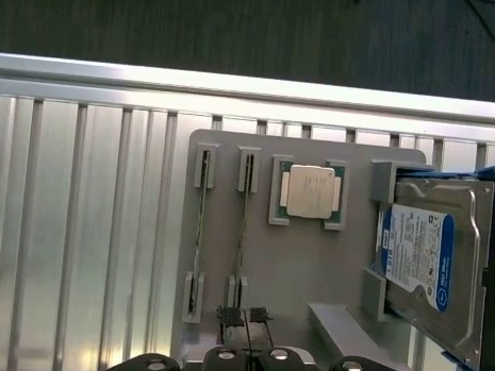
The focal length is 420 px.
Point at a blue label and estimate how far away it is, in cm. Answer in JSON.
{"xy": [447, 229], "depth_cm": 25.3}
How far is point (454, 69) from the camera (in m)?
1.243
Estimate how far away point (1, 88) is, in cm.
36.8
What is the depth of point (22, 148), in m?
0.369
